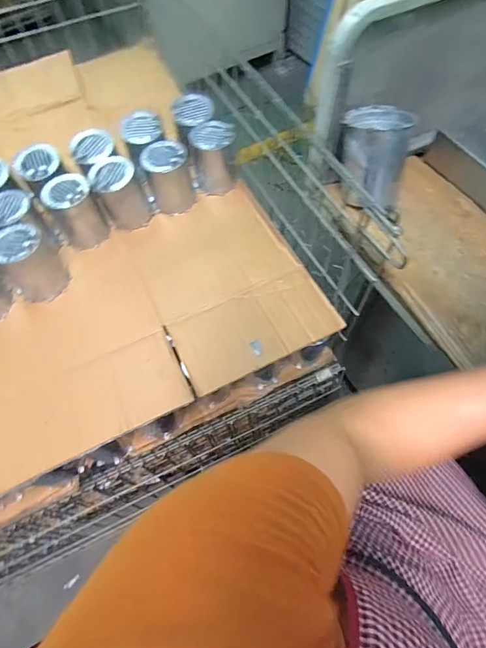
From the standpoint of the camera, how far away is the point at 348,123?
0.51m

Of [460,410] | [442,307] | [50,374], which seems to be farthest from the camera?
[50,374]

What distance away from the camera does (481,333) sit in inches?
18.24

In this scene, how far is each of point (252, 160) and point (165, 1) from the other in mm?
1636

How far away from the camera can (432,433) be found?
320mm

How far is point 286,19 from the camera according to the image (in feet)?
6.04

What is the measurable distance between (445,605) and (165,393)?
17.90 inches

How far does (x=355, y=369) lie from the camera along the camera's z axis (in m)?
1.03

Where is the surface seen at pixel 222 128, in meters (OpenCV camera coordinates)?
(-0.040, -0.385, 0.738)

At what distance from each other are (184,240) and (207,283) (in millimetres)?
118

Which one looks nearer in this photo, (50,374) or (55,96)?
(50,374)

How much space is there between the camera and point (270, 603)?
0.15 meters

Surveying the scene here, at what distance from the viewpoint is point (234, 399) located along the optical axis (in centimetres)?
72.9

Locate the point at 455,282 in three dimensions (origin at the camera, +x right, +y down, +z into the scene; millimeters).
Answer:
(291, -57, 510)

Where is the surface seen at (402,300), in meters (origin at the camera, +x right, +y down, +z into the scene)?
(0.217, -0.032, 0.506)

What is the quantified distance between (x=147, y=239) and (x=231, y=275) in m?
0.20

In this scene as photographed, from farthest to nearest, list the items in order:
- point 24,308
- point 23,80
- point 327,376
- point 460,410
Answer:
point 23,80
point 327,376
point 24,308
point 460,410

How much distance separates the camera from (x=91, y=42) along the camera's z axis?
949 millimetres

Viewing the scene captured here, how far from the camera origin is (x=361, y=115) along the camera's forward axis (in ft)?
1.75

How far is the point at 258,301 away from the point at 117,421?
12.38 inches

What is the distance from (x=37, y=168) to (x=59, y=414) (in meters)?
0.46

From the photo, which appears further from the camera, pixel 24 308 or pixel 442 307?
pixel 24 308

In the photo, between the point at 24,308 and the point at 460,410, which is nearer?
the point at 460,410
